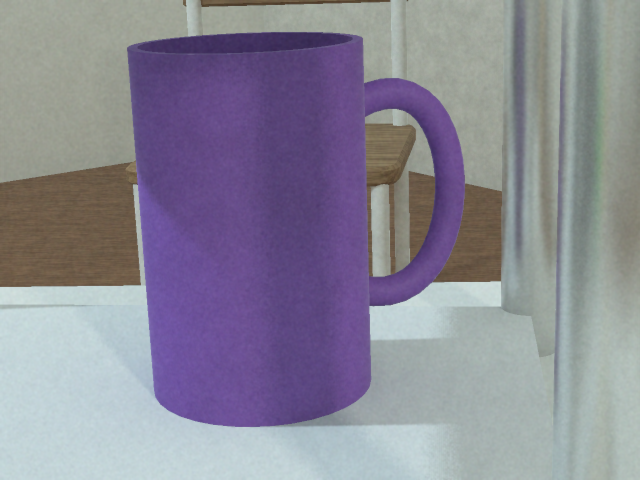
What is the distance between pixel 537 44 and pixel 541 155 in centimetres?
4.0

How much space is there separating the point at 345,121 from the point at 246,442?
0.322ft

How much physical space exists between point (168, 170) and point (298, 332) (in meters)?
0.061

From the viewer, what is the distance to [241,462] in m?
0.314

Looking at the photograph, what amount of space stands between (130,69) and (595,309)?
18.9 cm

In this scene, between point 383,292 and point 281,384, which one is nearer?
point 281,384

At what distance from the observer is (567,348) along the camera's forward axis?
0.629 feet

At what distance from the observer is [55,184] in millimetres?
3900

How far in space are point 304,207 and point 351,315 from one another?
41 millimetres

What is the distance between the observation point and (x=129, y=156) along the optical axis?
4242 millimetres

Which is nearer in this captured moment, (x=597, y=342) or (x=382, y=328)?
(x=597, y=342)

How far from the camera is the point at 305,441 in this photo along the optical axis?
12.82 inches

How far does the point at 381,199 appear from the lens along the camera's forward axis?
171.1cm

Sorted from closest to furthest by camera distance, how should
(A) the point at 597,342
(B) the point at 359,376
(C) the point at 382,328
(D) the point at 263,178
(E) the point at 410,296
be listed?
1. (A) the point at 597,342
2. (D) the point at 263,178
3. (B) the point at 359,376
4. (E) the point at 410,296
5. (C) the point at 382,328

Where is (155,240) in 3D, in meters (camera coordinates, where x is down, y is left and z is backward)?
(0.000, 0.049, -0.336)

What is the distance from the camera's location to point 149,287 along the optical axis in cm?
34.8

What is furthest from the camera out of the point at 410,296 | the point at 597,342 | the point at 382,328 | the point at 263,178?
the point at 382,328

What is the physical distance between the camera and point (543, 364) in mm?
422

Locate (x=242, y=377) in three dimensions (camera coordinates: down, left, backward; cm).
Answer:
(4.1, 2.3, -33.3)

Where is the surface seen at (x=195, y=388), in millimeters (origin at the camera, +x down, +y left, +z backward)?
(45, 38, -339)

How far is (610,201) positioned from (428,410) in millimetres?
175

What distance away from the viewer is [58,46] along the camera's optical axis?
3.992 meters
